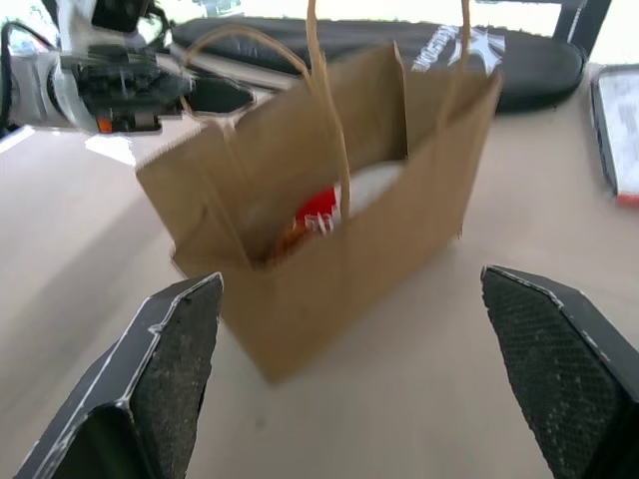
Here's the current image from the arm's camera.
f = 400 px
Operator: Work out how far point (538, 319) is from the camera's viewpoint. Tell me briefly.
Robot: It's roughly 7.6cm from the lens.
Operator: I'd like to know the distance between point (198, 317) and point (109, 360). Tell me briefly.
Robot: About 2.3cm, straight-line.
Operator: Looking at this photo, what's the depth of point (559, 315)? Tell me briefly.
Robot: Somewhere near 7.0cm.
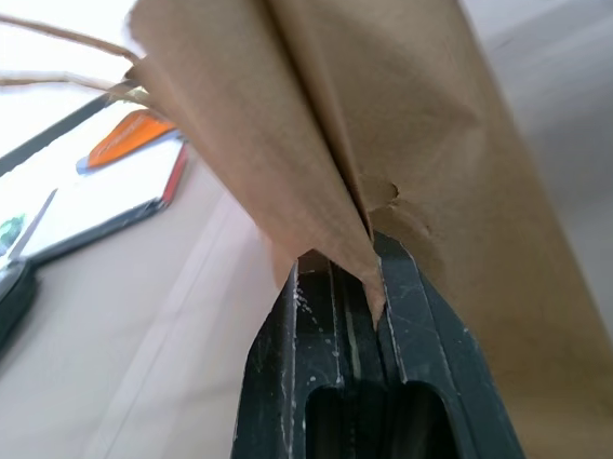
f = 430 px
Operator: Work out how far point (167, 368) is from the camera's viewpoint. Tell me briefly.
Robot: It's roughly 25.5cm from the lens.
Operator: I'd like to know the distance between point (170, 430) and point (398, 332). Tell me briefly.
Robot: About 19.4cm, straight-line.
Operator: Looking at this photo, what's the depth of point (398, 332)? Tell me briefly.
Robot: Somewhere near 6.1cm.
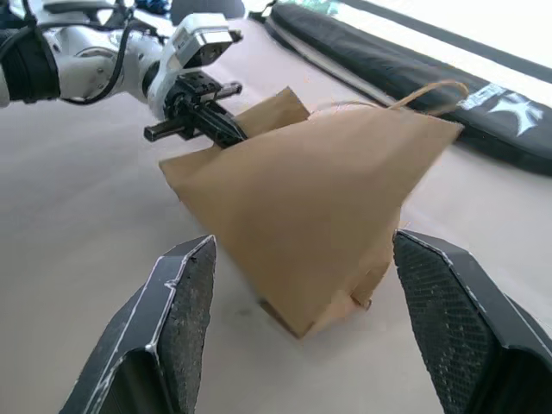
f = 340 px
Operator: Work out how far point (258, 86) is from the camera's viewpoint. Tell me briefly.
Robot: It's roughly 55.2cm from the lens.
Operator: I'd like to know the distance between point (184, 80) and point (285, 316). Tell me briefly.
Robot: About 23.3cm, straight-line.
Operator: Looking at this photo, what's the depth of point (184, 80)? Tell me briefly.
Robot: Somewhere near 32.0cm.
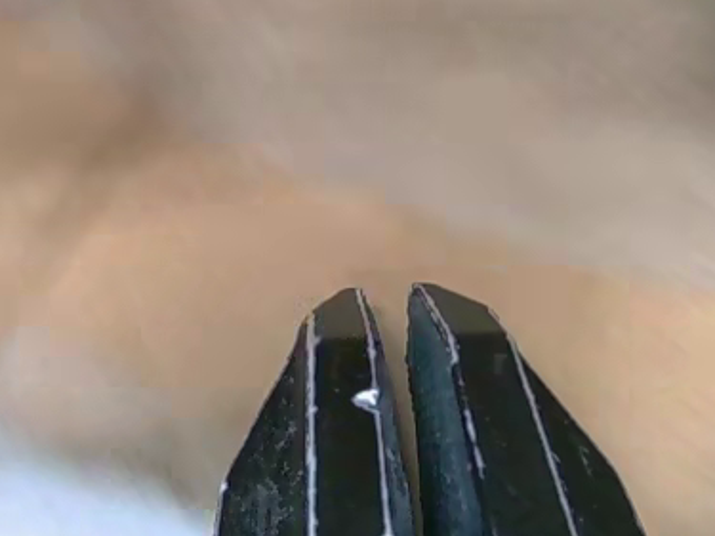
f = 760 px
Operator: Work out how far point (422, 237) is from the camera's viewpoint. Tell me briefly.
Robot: It's roughly 11.0cm from the lens.
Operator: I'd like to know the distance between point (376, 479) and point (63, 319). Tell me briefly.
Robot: About 4.7cm, straight-line.
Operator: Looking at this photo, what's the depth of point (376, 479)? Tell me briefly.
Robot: Somewhere near 6.5cm.
